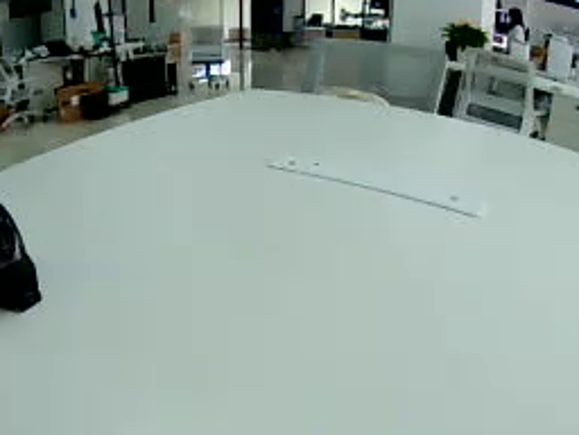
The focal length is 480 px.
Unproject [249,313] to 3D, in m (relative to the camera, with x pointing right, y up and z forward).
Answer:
(-0.030, -0.073, 0.357)

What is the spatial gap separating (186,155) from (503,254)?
48.8 cm

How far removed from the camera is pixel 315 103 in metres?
1.167

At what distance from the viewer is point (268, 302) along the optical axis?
1.223ft

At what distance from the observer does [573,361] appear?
1.028 feet

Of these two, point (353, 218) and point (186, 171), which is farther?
point (186, 171)

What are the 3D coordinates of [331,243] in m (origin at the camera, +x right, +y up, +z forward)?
(0.041, -0.025, 0.467)

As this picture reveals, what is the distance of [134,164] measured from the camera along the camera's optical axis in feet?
2.333

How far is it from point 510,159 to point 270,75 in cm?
498.4

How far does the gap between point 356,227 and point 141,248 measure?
222 mm

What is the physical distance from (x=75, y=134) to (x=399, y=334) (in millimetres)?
4261

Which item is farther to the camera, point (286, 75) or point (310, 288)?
point (286, 75)

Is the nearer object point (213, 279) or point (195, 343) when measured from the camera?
point (195, 343)

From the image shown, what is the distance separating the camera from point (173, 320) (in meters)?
0.348

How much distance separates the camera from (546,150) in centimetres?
92.7

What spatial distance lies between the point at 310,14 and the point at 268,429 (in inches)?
261.77

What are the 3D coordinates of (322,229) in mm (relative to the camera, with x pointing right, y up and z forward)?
(34, -13, 495)

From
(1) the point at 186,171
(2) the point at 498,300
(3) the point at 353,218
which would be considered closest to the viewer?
(2) the point at 498,300

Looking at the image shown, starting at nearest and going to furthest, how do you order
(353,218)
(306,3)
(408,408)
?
(408,408)
(353,218)
(306,3)

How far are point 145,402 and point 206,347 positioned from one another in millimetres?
63

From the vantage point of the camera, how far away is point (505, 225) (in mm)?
535

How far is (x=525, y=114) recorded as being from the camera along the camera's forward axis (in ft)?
8.753

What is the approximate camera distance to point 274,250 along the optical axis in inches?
17.72
